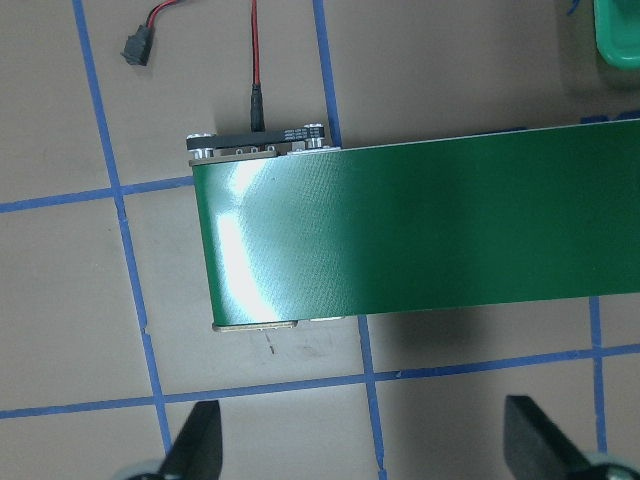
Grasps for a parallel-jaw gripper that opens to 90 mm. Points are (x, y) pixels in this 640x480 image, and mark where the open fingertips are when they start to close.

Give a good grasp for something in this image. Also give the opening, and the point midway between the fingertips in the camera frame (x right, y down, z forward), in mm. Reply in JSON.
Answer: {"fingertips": [[121, 39], [159, 52]], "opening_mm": 41, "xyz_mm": [-184, -197, 466]}

